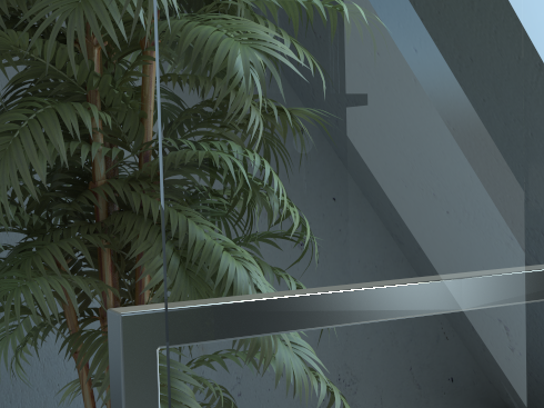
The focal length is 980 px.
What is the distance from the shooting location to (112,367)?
74 cm

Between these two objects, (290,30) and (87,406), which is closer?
(290,30)

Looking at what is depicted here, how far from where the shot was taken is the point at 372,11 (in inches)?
27.3

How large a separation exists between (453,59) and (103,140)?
1.17 meters

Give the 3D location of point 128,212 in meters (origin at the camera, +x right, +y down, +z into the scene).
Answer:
(-0.25, 0.02, 1.73)

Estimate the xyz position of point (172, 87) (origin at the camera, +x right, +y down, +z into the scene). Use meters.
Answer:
(-0.06, -0.07, 0.62)

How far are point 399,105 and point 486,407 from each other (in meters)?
0.24

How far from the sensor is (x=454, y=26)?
28.6 inches

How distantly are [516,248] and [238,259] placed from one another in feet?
0.79

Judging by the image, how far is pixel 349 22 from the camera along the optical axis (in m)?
0.68

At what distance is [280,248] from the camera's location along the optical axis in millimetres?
664

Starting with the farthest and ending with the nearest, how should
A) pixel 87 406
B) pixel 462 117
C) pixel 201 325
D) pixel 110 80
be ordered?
1. pixel 87 406
2. pixel 110 80
3. pixel 462 117
4. pixel 201 325

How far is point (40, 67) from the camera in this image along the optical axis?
1695 millimetres

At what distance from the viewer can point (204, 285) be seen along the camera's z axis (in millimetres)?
638

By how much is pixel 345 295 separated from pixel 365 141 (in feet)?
0.36

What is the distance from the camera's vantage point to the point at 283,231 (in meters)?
0.66

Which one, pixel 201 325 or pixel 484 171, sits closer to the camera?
pixel 201 325

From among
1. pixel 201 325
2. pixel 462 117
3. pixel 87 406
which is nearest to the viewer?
pixel 201 325

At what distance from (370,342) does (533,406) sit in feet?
0.55

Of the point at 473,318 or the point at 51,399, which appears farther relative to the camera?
the point at 51,399

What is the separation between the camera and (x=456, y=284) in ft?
2.41

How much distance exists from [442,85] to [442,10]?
0.18ft

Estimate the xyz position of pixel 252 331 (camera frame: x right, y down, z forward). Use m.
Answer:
(-0.01, 0.09, 0.66)
